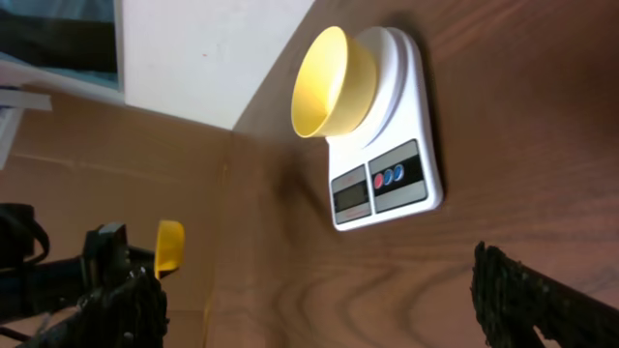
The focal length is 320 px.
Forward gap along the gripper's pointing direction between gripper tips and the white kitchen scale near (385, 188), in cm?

19.9 centimeters

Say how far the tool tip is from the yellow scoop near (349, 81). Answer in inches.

9.1 inches

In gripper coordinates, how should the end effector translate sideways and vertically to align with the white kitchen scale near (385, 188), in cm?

7.5 centimeters right and 6.9 centimeters down

